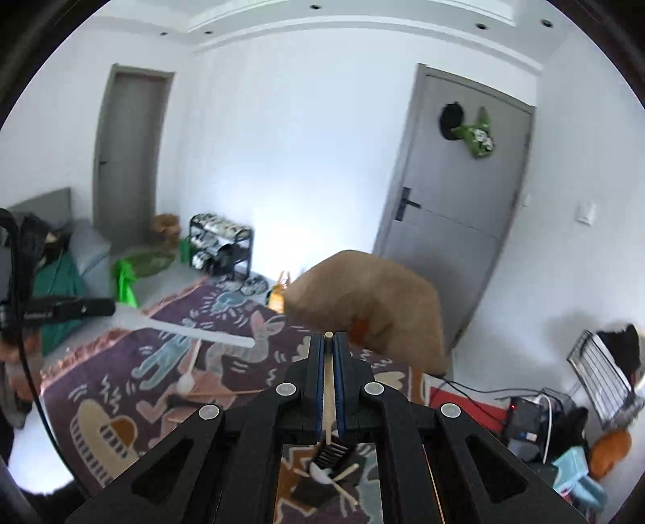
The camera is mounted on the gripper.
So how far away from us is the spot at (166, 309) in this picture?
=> 56.0 centimetres
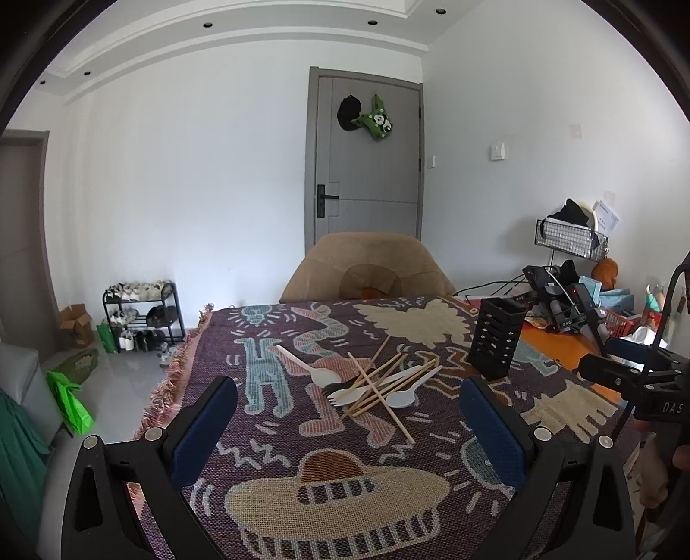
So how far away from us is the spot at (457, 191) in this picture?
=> 143.8 centimetres
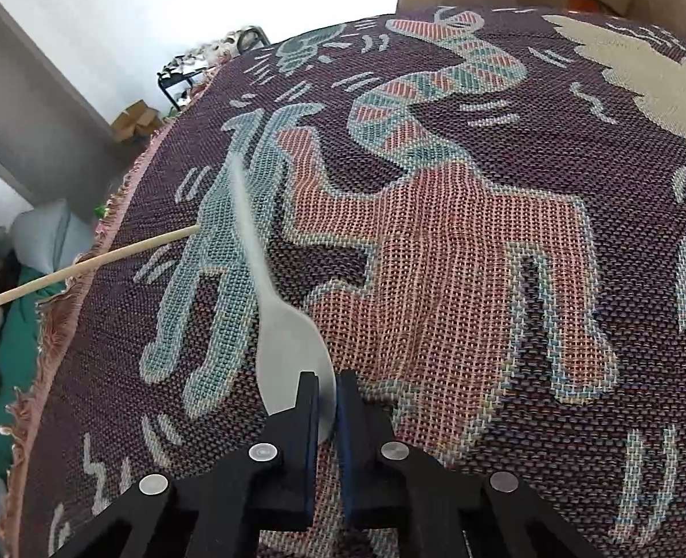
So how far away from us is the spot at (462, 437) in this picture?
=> 10.1 centimetres
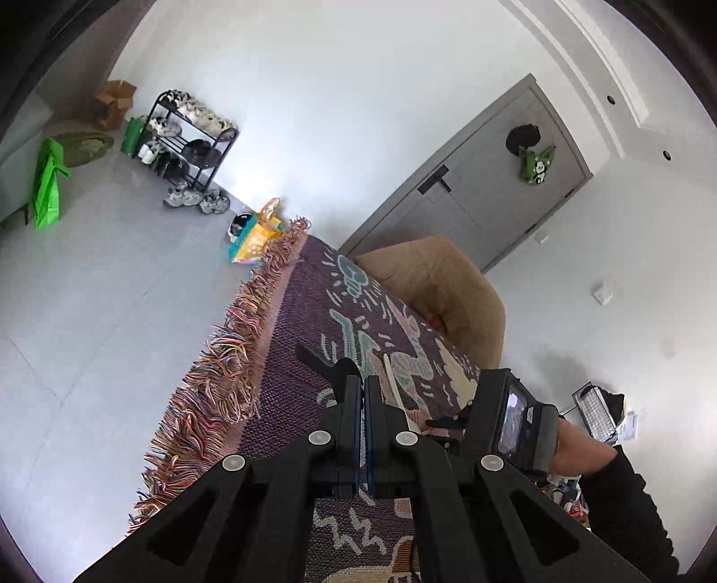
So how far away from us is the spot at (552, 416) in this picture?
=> 24.5 centimetres
